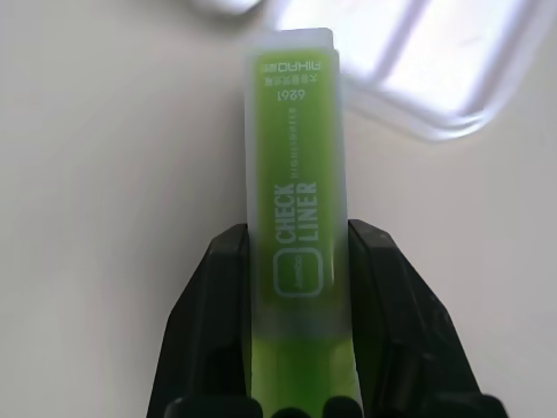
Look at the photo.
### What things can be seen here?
A green highlighter, black gripper fingers, a pale surface, part of a light tray-like object and a blurry white item at the top edge.

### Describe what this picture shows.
A black two-fingered gripper holds a green highlighter above a pale surface, with part of a blurry, light-coloured tray-like object in the background.

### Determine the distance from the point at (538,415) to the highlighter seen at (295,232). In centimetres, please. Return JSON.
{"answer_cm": 11.2}

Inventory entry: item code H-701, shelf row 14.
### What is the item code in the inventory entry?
H-701

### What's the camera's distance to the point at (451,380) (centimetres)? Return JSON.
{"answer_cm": 7.2}

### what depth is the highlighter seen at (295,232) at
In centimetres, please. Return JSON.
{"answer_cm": 11.2}

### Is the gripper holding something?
Yes, it is.

